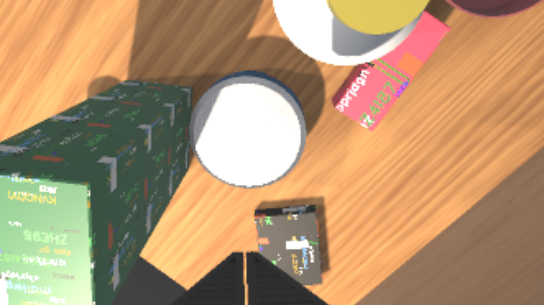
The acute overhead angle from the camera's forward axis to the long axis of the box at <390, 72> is 28°.
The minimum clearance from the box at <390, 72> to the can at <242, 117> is 2.3 cm.
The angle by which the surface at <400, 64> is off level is 0°.
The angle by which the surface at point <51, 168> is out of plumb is 0°.
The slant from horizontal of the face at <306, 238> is 0°.
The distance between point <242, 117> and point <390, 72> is 10.5 cm.
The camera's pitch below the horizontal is 70°.
